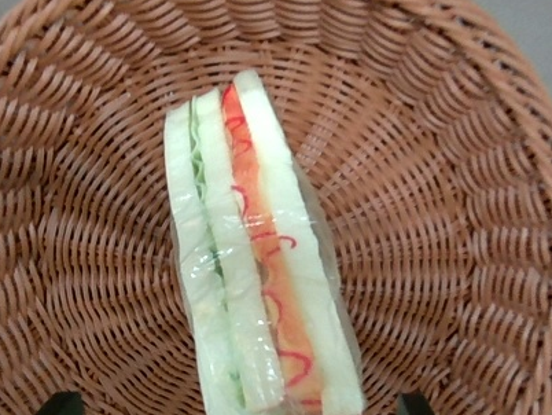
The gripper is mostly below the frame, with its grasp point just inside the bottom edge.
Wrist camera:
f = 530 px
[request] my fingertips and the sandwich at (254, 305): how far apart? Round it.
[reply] Looks like 3 centimetres.
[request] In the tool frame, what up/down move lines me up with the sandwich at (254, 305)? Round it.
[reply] Shift 3 centimetres up.
